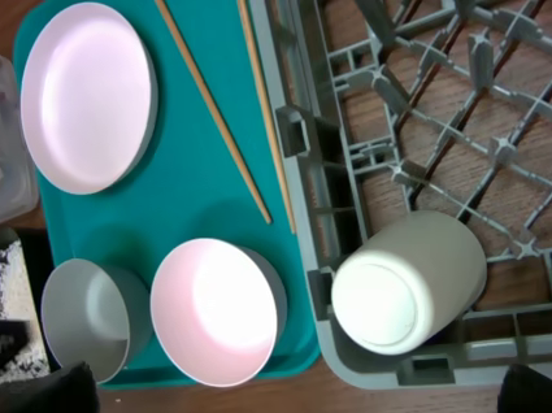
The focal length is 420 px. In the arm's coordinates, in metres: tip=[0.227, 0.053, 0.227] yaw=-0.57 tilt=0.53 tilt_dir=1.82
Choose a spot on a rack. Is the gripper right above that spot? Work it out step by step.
Rack: at (534, 350)
Spot straight below the gripper: (394, 286)
Error right in the picture ~ 0.065 m
Error up in the picture ~ -0.035 m
Picture right, in the arm's axes = (cos(yaw), sin(yaw)) = (cos(-0.57), sin(-0.57)) = (0.842, -0.540)
Picture up, in the arm's axes = (-sin(yaw), cos(yaw)) = (0.540, 0.842)
Move = error right * picture right + error up * picture up = 0.065 * (0.842, -0.540) + (-0.035) * (0.540, 0.842) = (0.036, -0.065) m
New position = tip + move = (0.227, 0.053) + (0.036, -0.065) = (0.263, -0.012) m
Distance to move = sqrt(0.036**2 + (-0.065)**2) = 0.074 m
Lined up (within 0.02 m)? 0.074 >= 0.02, so no
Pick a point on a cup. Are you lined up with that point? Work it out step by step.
Cup: at (412, 281)
Spot straight below the gripper: (394, 286)
Error right in the picture ~ 0.009 m
Error up in the picture ~ 0.003 m
Picture right, in the arm's axes = (cos(yaw), sin(yaw)) = (cos(-0.57), sin(-0.57)) = (0.842, -0.540)
Picture up, in the arm's axes = (-sin(yaw), cos(yaw)) = (0.540, 0.842)
Move = error right * picture right + error up * picture up = 0.009 * (0.842, -0.540) + 0.003 * (0.540, 0.842) = (0.009, -0.002) m
New position = tip + move = (0.227, 0.053) + (0.009, -0.002) = (0.236, 0.051) m
Distance to move = sqrt(0.009**2 + (-0.002)**2) = 0.009 m
Lined up (within 0.02 m)? 0.009 < 0.02, so yes
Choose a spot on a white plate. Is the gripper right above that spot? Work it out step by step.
White plate: at (87, 96)
Spot straight below the gripper: (394, 286)
Error right in the picture ~ -0.338 m
Error up in the picture ~ 0.148 m
Picture right, in the arm's axes = (cos(yaw), sin(yaw)) = (cos(-0.57), sin(-0.57)) = (0.842, -0.540)
Picture up, in the arm's axes = (-sin(yaw), cos(yaw)) = (0.540, 0.842)
Move = error right * picture right + error up * picture up = -0.338 * (0.842, -0.540) + 0.148 * (0.540, 0.842) = (-0.205, 0.307) m
New position = tip + move = (0.227, 0.053) + (-0.205, 0.307) = (0.022, 0.360) m
Distance to move = sqrt((-0.205)**2 + 0.307**2) = 0.369 m
Lined up (within 0.02 m)? 0.369 >= 0.02, so no
